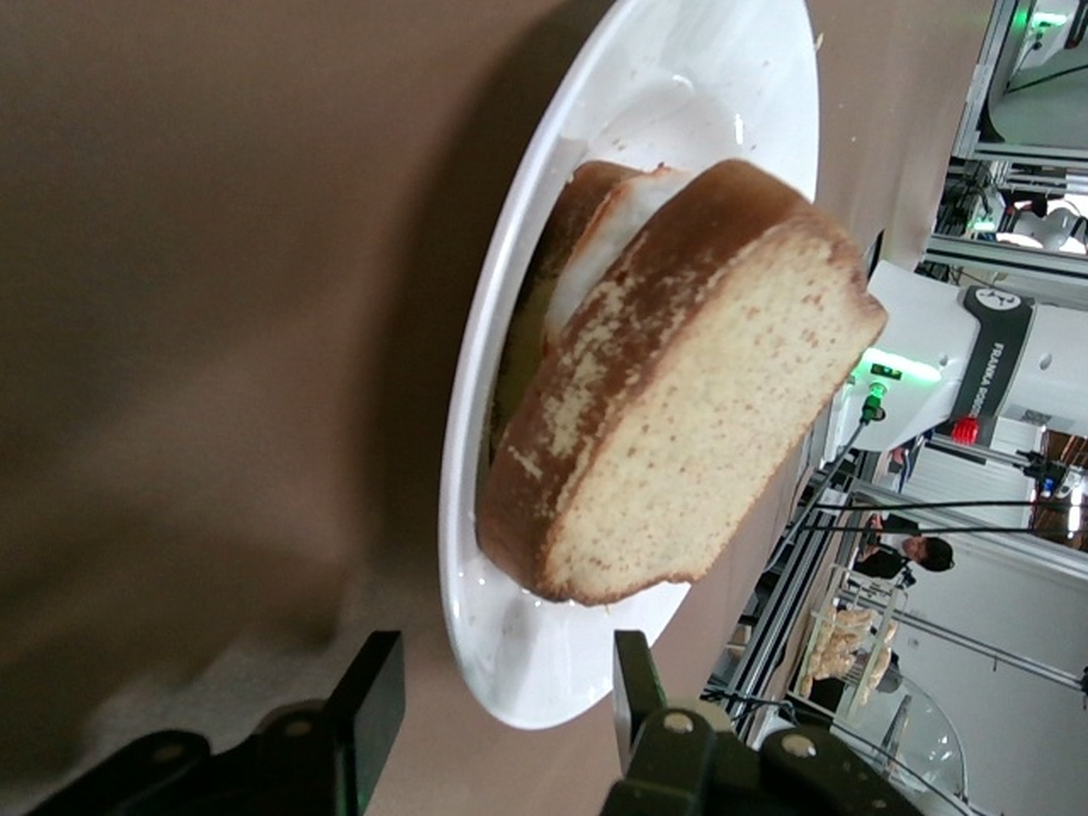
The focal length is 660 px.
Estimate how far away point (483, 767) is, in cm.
23.6
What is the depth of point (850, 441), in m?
0.666
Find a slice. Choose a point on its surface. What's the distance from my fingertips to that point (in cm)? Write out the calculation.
Where the fingertips would meet: pixel (508, 664), depth ≈ 16.4 cm
Slice: pixel (697, 364), depth ≈ 12.8 cm
Ahead = object depth − fingertip depth = 12.8 − 16.4 = -3.6 cm
Right of the fingertips ≈ 3.9 cm
Down from the fingertips ≈ -7.2 cm
Total distance = √(ahead² + right² + down²) = √((-3.6)² + 3.9² + (-7.2)²) = 8.9 cm
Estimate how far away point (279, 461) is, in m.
0.121
